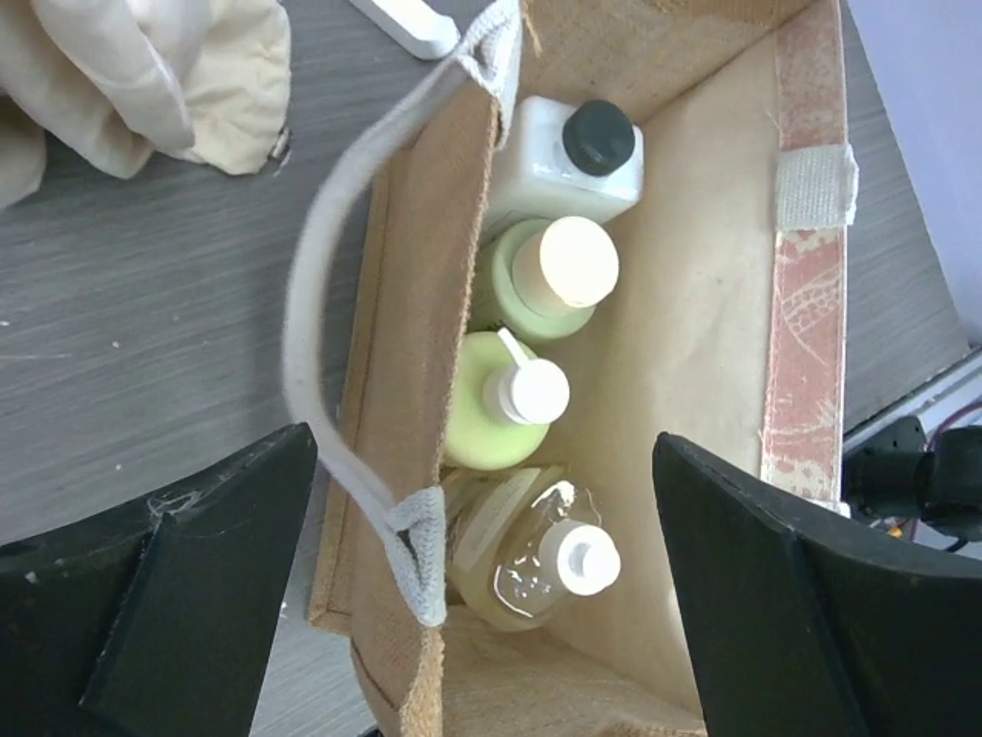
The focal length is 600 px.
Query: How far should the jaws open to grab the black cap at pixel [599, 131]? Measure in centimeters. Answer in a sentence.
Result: Side to side, the width of the black cap at pixel [599, 131] is about 3 centimeters.
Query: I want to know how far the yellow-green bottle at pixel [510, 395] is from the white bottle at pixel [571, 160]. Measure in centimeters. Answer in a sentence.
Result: The distance separating the yellow-green bottle at pixel [510, 395] and the white bottle at pixel [571, 160] is roughly 13 centimeters.
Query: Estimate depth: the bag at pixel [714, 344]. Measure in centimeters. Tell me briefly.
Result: The depth of the bag at pixel [714, 344] is 28 centimeters.
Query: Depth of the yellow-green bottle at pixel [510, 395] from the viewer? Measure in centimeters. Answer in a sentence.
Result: Measured from the camera, the yellow-green bottle at pixel [510, 395] is 28 centimeters away.
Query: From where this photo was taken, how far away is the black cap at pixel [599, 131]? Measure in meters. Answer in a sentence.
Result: From the viewpoint of this photo, the black cap at pixel [599, 131] is 0.30 meters away.
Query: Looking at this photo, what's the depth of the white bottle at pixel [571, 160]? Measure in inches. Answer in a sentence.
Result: The white bottle at pixel [571, 160] has a depth from the camera of 12 inches.
